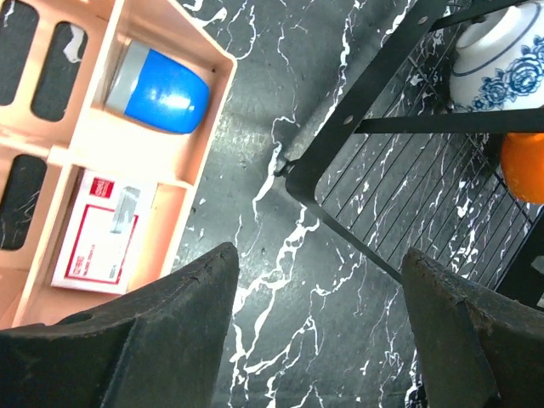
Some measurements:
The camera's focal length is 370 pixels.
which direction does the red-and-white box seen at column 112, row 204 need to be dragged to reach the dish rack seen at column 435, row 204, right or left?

Right

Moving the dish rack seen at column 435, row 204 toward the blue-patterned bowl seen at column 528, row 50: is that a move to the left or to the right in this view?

Right

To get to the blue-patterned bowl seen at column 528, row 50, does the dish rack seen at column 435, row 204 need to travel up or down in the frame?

Up

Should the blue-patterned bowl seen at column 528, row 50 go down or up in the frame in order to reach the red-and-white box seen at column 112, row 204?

Down

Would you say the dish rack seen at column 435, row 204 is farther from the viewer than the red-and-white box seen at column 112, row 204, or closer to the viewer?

Farther

